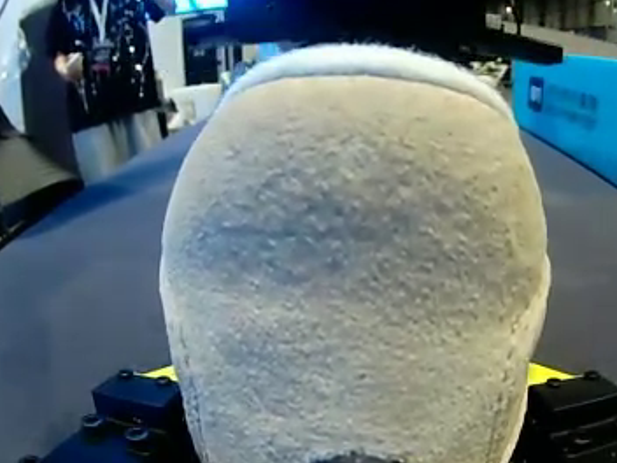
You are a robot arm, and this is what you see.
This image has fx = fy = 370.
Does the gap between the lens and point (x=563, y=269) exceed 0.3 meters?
No

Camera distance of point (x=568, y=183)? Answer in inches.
About 12.6 inches

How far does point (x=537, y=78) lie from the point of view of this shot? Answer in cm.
About 46.8 centimeters

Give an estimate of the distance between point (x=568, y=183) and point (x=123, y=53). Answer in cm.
About 142.7 centimeters

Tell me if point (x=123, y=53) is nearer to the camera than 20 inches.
No

